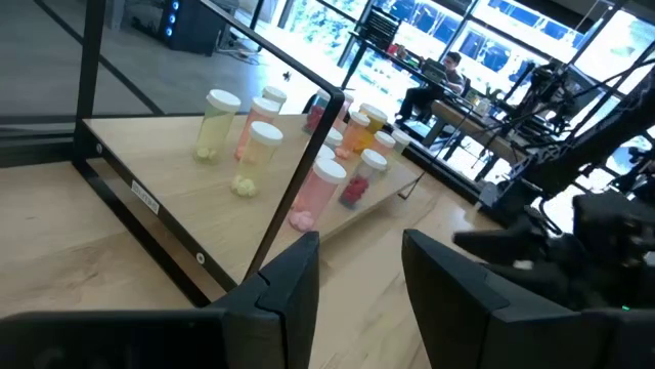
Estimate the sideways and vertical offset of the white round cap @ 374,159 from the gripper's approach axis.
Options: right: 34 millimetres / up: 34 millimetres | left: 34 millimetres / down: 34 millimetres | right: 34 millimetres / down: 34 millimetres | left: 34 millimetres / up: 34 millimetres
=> right: 34 millimetres / down: 34 millimetres
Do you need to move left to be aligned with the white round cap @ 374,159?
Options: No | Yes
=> No
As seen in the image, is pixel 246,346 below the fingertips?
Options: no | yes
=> yes
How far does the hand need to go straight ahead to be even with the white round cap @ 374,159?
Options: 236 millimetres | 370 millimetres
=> 236 millimetres
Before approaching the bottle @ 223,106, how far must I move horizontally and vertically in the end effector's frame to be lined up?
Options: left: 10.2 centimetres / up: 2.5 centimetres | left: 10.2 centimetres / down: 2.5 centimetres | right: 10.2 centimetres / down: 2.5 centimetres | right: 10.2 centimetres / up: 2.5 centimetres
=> left: 10.2 centimetres / up: 2.5 centimetres
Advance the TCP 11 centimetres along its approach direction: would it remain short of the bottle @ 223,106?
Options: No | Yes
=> Yes
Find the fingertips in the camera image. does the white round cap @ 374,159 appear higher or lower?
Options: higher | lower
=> higher
